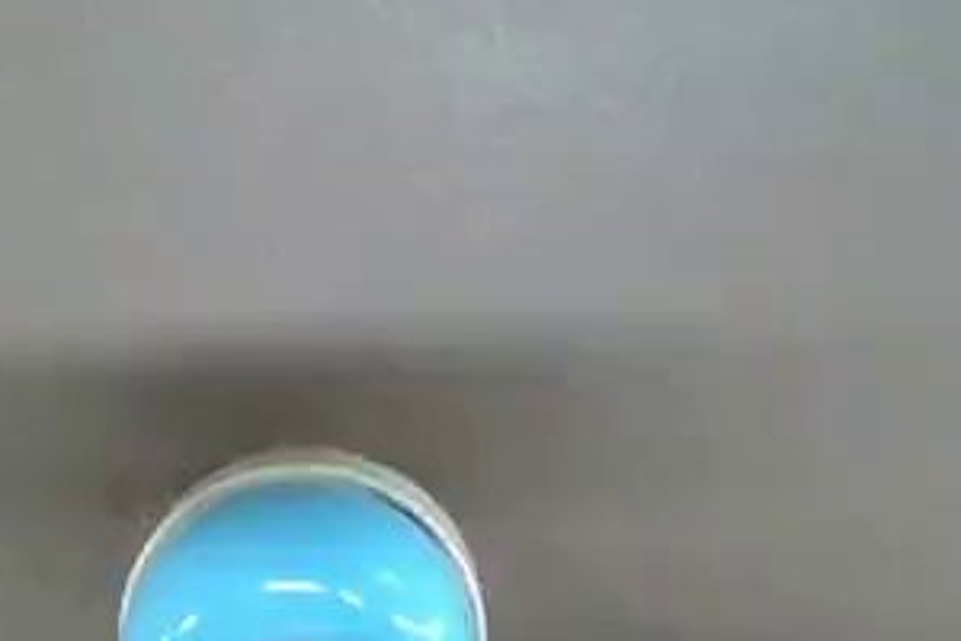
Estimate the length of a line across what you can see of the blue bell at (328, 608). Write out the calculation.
Real size ≈ 6.1 cm
Edges: (123, 590), (486, 623)
Apparent size = √((486 − 123)² + (623 − 590)²) = 364 px
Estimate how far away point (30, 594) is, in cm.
22.1
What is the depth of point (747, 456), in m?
0.216
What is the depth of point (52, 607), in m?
0.222
